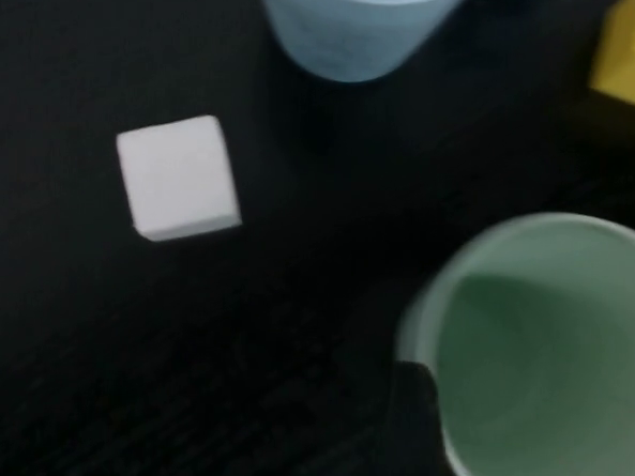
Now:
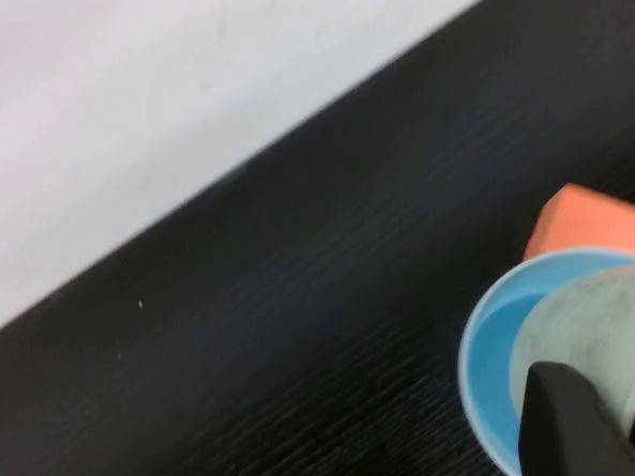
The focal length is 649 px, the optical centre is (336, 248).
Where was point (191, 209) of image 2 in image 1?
out of view
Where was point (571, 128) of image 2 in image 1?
out of view
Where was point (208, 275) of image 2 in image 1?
out of view
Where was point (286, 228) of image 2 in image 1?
out of view
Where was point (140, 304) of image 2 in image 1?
out of view
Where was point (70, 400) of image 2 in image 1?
out of view
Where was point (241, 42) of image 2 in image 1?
out of view
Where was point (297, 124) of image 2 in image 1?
out of view
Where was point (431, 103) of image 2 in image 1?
out of view
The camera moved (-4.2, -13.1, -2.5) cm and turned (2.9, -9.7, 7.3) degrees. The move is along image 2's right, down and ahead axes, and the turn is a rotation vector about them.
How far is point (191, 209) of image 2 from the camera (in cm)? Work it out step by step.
Match in image 1: out of view, so can't triangulate
Estimated depth ≈ 33.7 cm
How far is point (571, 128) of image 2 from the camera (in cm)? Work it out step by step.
Match in image 1: out of view, so can't triangulate
Estimated depth ≈ 32.8 cm
